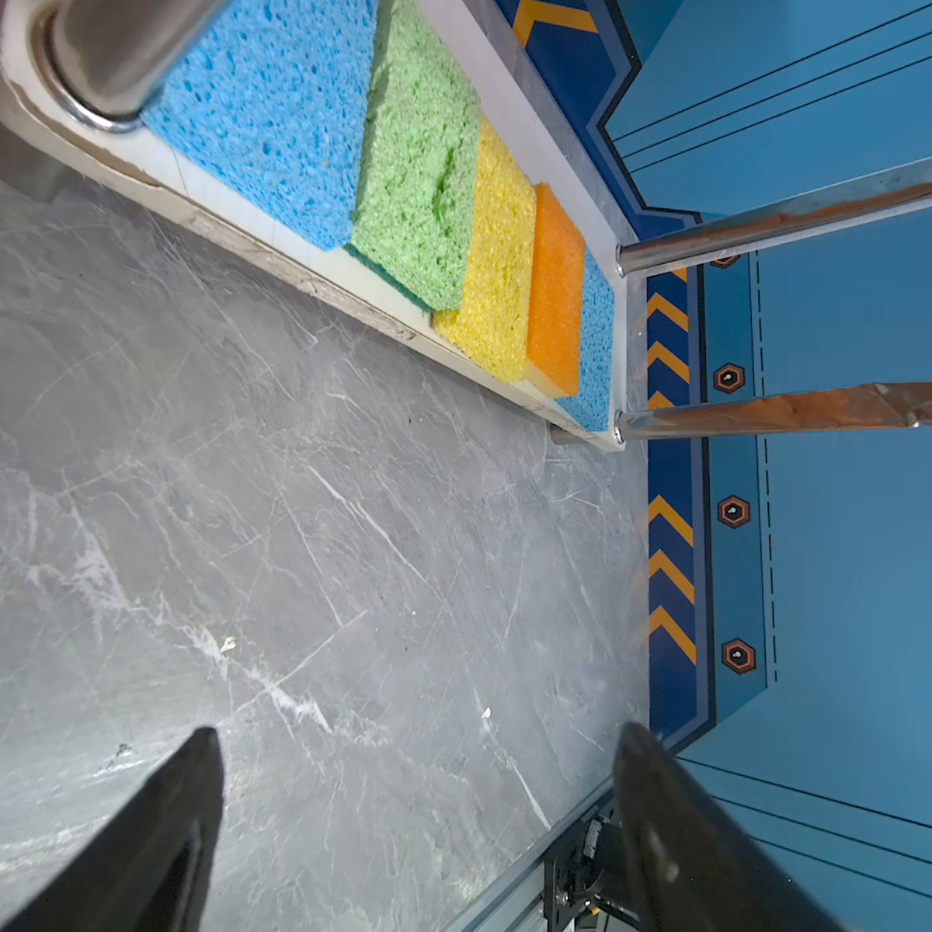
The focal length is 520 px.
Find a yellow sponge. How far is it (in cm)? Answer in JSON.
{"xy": [484, 325], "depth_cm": 27.5}
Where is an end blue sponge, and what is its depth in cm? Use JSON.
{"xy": [262, 105], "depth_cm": 17.4}
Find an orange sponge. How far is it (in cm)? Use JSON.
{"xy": [551, 366], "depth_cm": 33.5}
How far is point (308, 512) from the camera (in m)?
0.282
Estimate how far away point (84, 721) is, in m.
0.193
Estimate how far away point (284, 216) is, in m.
0.189
